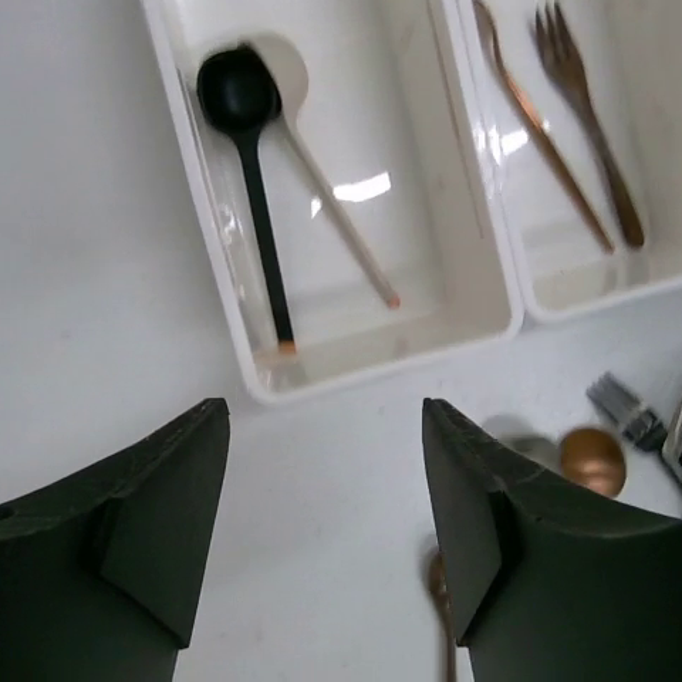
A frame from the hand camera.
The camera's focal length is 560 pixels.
(1) Which side of the black spoon at <236, 85> is the dark fork at <561, 60> not on, right or left?
(1) left
(2) right
Solution: 1
(2) Would you agree or disagree that, from the camera's view, the dark fork at <561, 60> is not on the gripper's right?
(1) agree
(2) disagree
Solution: 2
(3) In a sideways sweep starting at the far left edge of the camera view, does the gripper line up with the black spoon at <236, 85> after or before its current spot?
(1) after
(2) before
Solution: 2
